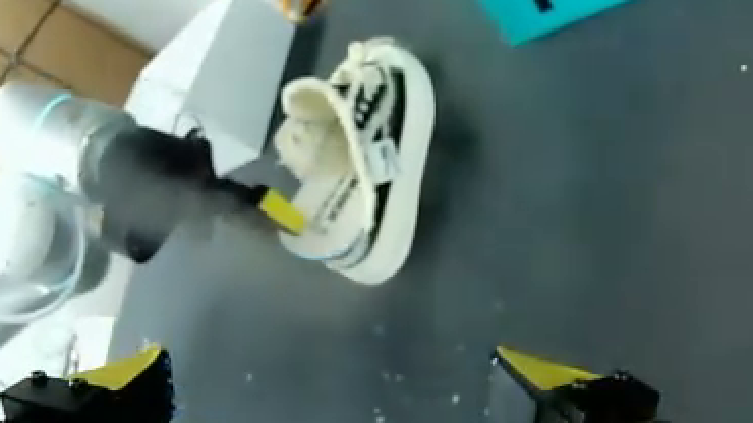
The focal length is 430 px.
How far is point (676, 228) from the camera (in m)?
0.215
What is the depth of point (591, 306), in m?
0.240
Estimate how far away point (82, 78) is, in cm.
144.5
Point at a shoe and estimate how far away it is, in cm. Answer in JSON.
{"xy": [353, 139], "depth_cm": 33.6}
